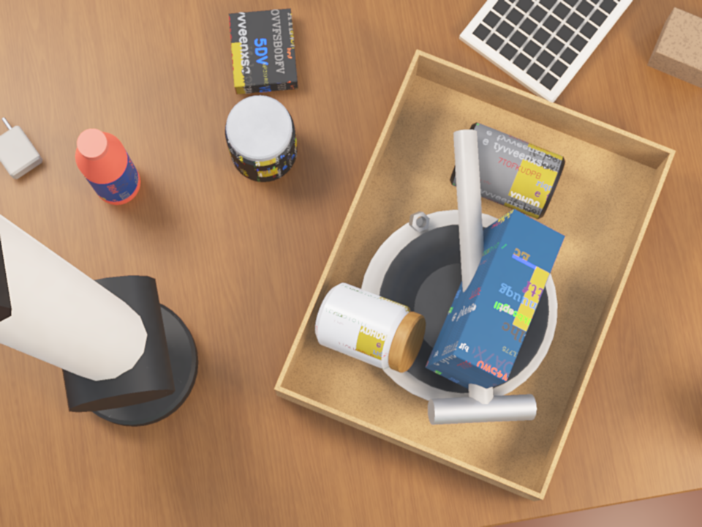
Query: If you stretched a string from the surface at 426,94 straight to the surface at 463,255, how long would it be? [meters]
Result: 0.22 metres
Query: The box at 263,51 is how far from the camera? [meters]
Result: Looks like 1.64 metres.
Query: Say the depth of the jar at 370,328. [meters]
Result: 1.51 metres, roughly.
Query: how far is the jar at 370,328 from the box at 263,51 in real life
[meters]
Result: Estimated: 0.35 metres.
